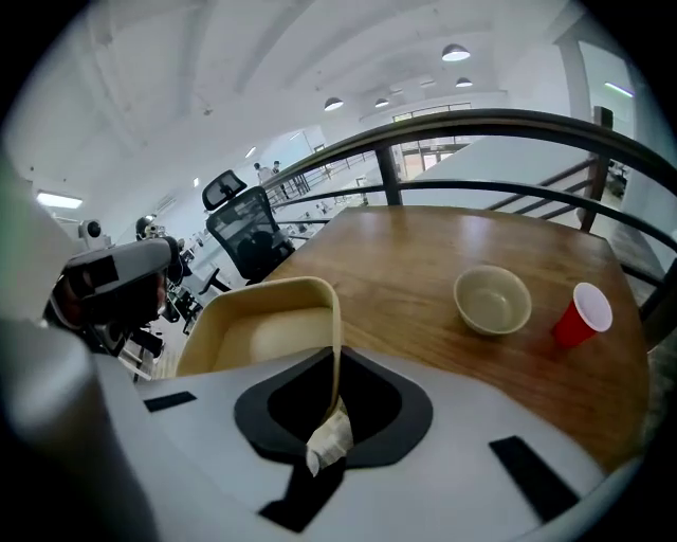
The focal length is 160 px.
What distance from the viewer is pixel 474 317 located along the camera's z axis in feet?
0.649

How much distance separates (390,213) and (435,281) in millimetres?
347

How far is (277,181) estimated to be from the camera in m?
1.059

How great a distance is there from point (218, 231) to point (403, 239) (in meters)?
1.223

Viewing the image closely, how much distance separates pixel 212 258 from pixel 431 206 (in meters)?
1.792

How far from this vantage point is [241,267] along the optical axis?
113.4 centimetres

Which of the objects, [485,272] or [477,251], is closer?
[485,272]

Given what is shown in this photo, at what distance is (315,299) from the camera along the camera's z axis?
0.149 metres

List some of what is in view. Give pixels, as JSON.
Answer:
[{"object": "bowl", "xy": [494, 300]}]

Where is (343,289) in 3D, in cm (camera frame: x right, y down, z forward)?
(1.6, 4.6, 35.3)

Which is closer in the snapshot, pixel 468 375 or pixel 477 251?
pixel 468 375

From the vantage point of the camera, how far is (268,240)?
1.094 meters

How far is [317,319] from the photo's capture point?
0.147m

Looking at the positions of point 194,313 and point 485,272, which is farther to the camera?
point 194,313

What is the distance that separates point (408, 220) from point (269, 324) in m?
0.475

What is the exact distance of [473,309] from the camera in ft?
0.678

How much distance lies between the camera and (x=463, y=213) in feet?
1.273

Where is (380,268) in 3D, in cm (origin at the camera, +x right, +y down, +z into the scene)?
(10.2, -0.2, 35.8)
